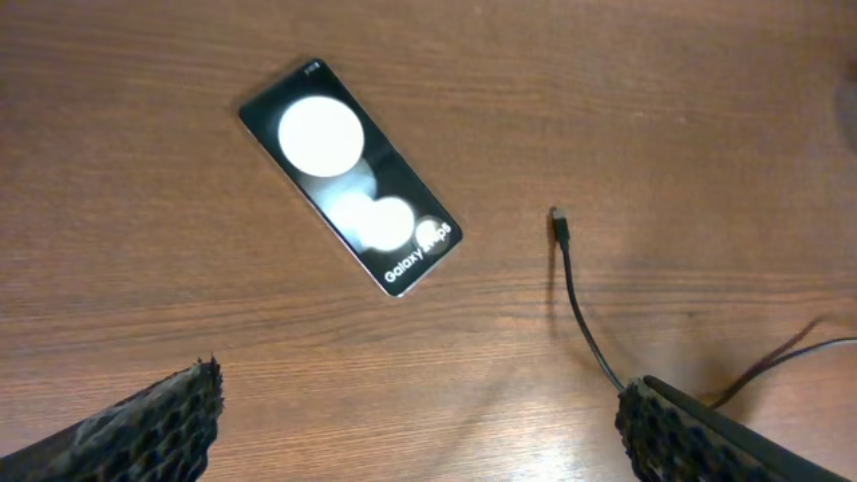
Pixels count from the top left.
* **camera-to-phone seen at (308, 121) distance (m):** 0.295
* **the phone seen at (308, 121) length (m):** 0.165
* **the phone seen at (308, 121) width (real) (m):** 0.070
